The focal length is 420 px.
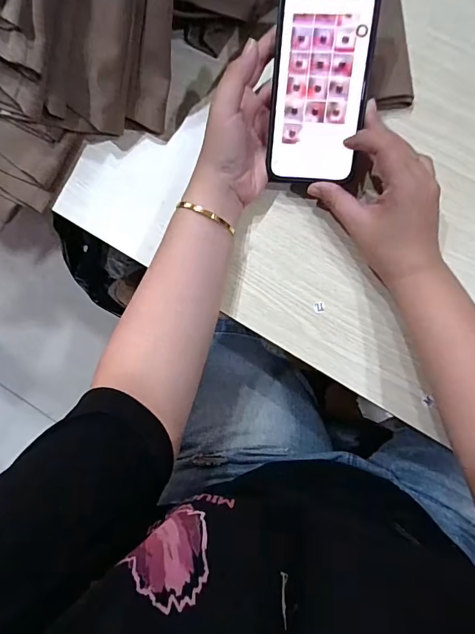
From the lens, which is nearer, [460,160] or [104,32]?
[104,32]

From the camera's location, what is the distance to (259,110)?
1.283ft

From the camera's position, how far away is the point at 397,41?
39.2cm

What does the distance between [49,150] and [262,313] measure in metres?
0.264

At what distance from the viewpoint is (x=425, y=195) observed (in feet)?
1.105

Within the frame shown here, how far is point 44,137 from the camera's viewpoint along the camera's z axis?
420 mm

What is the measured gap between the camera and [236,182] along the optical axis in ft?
1.231

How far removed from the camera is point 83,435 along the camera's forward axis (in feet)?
1.034

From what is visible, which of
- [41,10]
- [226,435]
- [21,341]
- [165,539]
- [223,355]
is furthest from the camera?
[21,341]

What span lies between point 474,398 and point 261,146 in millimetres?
278

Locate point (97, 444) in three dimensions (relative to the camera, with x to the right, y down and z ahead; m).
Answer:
(-0.109, 0.099, 0.321)

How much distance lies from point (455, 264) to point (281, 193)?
181mm

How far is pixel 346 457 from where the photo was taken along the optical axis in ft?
1.593

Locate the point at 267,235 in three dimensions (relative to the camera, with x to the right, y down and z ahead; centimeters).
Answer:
(3.0, -8.0, 41.6)

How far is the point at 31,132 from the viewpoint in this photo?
1.382ft

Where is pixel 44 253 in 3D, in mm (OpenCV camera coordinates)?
(-541, -176, 1169)

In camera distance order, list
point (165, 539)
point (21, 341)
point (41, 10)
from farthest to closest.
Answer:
point (21, 341)
point (41, 10)
point (165, 539)

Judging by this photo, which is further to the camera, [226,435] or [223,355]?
[223,355]

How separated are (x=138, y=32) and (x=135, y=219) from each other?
159 mm

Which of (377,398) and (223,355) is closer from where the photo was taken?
(377,398)

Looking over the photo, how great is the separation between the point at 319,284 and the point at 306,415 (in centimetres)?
19.1

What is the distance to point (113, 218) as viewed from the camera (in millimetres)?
428

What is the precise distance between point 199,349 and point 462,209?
11.20 inches
